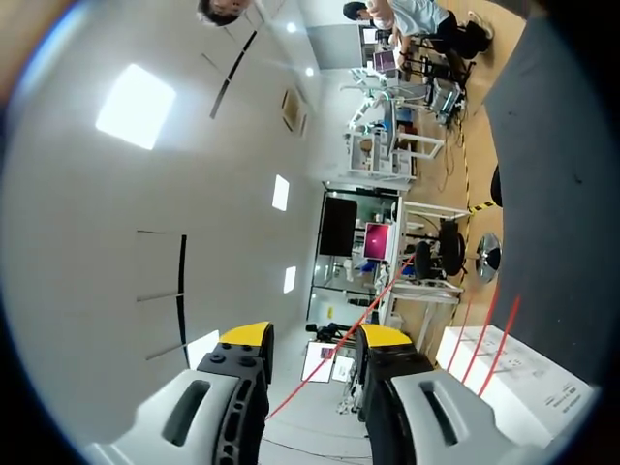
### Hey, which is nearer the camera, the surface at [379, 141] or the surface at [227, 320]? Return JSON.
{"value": "surface at [227, 320]"}

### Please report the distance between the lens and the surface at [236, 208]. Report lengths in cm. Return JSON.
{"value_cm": 249}

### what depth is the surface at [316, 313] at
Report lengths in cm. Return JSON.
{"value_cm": 570}

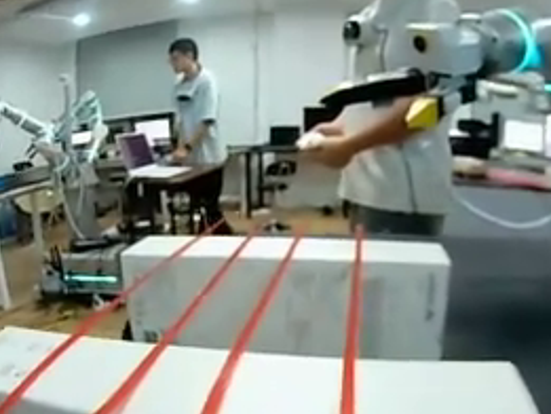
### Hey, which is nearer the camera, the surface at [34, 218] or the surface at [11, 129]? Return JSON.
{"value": "surface at [34, 218]"}

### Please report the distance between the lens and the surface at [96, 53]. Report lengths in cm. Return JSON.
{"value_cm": 550}

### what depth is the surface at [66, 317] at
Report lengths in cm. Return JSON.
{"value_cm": 243}

